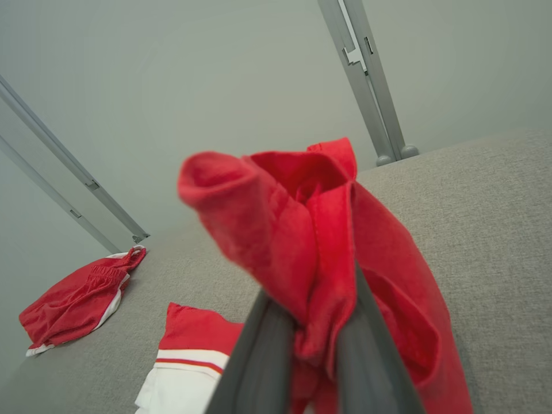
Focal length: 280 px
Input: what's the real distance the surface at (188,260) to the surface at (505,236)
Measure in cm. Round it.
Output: 39
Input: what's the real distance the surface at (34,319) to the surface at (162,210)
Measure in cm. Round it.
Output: 57
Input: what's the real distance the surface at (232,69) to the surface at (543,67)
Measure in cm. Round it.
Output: 63
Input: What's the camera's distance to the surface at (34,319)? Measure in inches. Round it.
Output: 18
